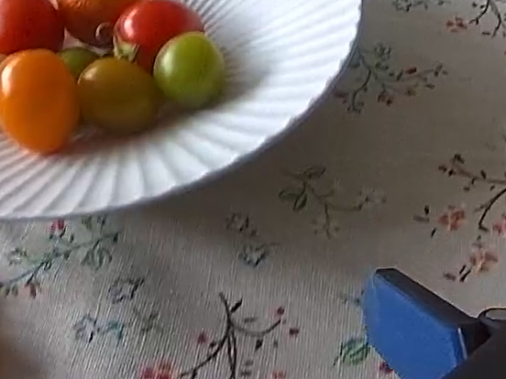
the green tomato @ x=190, y=65 grip opening (cm)	2.6
distance camera to the orange tomato @ x=37, y=102 (cm)	23.8
the green tomato @ x=190, y=65 z distance from camera (cm)	24.4
